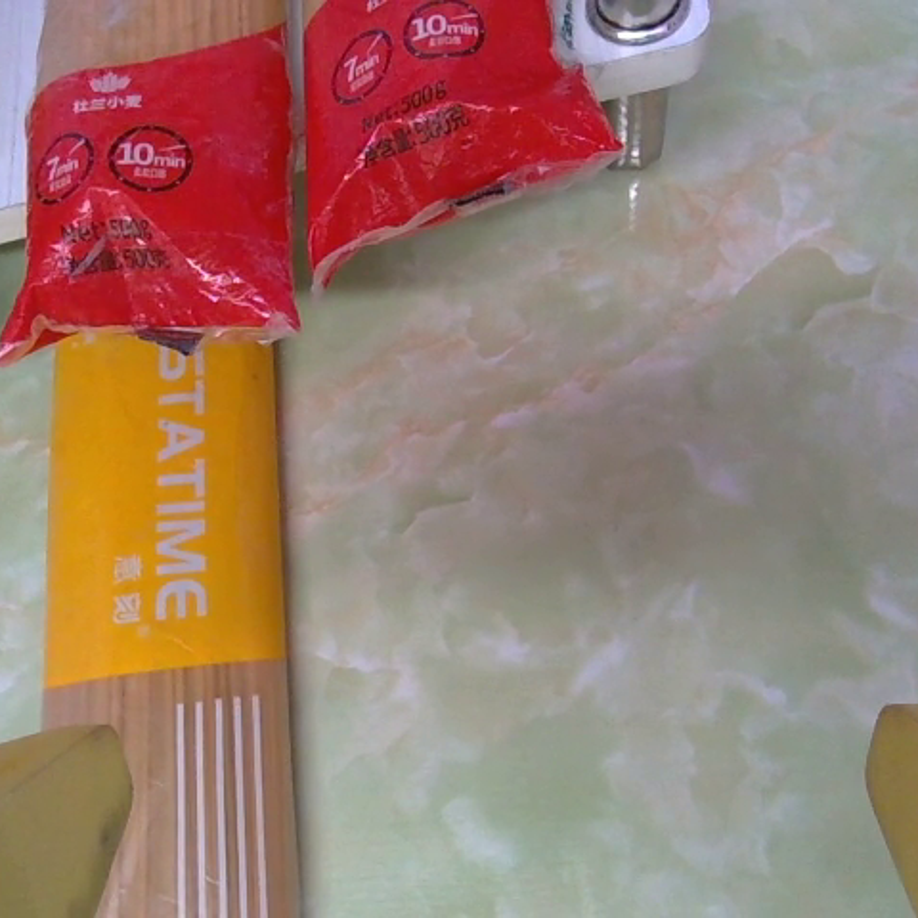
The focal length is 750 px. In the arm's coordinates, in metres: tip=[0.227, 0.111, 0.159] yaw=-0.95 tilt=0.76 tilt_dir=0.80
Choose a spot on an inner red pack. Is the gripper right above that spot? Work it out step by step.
Inner red pack: pixel (444, 109)
Going straight down, the gripper lands at: (578, 720)
Offset right in the image ~ -0.016 m
Offset up in the image ~ 0.141 m
Image right, in the arm's axes = (cos(yaw), sin(yaw)) = (cos(-0.95), sin(-0.95)) = (0.582, -0.813)
Image up, in the arm's axes = (-sin(yaw), cos(yaw)) = (0.813, 0.582)
Move = offset right * image right + offset up * image up = -0.016 * (0.582, -0.813) + 0.141 * (0.813, 0.582) = (0.105, 0.095) m
Target = tip + move = (0.227, 0.111) + (0.105, 0.095) = (0.332, 0.206) m
Distance to move = sqrt(0.105**2 + 0.095**2) = 0.142 m
Lined up (within 0.02 m)? 0.142 >= 0.02, so no
